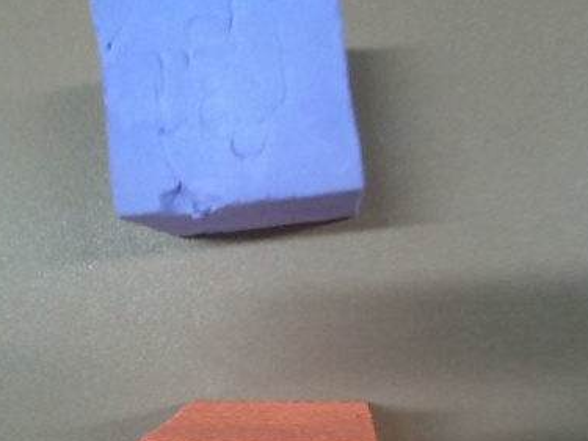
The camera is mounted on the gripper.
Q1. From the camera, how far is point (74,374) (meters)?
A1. Point (74,374) sits about 0.205m away.

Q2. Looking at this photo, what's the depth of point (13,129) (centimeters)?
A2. The camera is 21.6cm from point (13,129).

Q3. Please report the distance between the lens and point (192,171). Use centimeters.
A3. Looks like 15.0cm.

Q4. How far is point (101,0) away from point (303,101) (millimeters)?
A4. It comes to 55mm.

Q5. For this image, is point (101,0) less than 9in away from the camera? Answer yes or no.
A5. yes

